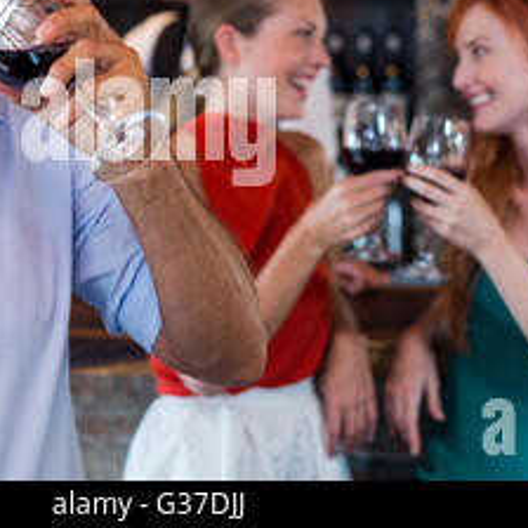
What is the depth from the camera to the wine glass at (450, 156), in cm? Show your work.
Edge pixels: (440, 112), (432, 284)
Real size parallel to the image plane ~ 25.9 cm
Size in the image = sqrt((440 - 432)**2 + (284 - 112)**2) = 172 px
Focal length ~ 1010 px
Distance = focal length * real size / size in the image = 1010 * 25.9 / 172 = 152.1 cm
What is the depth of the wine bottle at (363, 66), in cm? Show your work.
Edge pixels: (364, 30), (363, 93)
Real size parallel to the image plane ~ 22.5 cm
Size in the image = sqrt((364 - 363)**2 + (93 - 30)**2) = 63 px
Distance = focal length * real size / size in the image = 1010 * 22.5 / 63 = 360.7 cm
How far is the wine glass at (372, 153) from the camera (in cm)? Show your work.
Edge pixels: (377, 95), (370, 263)
Real size parallel to the image plane ~ 25.6 cm
Size in the image = sqrt((377 - 370)**2 + (263 - 95)**2) = 168 px
Distance = focal length * real size / size in the image = 1010 * 25.6 / 168 = 153.9 cm
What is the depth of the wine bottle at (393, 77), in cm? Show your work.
Edge pixels: (398, 32), (405, 113)
Real size parallel to the image plane ~ 28.6 cm
Size in the image = sqrt((405 - 398)**2 + (113 - 32)**2) = 81 px
Distance = focal length * real size / size in the image = 1010 * 28.6 / 81 = 356.6 cm
